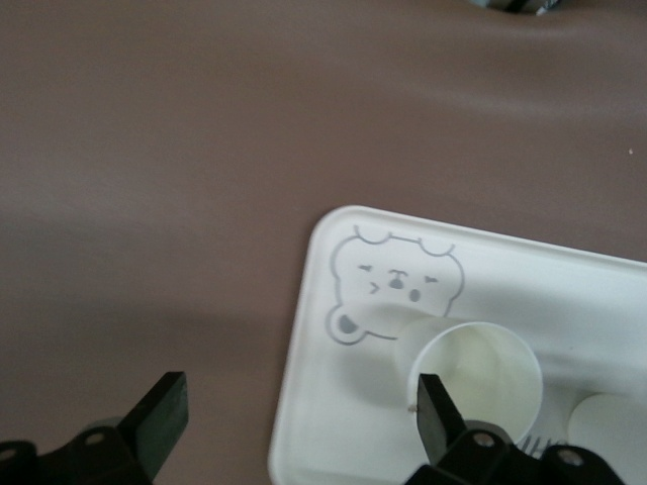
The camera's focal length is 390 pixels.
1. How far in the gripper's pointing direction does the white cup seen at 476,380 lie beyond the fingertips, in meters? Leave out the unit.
0.129
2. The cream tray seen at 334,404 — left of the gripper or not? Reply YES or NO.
NO
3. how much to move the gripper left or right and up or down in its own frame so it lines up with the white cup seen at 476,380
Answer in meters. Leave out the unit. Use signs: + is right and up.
(0.124, -0.051)
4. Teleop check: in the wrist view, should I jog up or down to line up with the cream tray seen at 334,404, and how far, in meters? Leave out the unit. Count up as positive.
-0.067
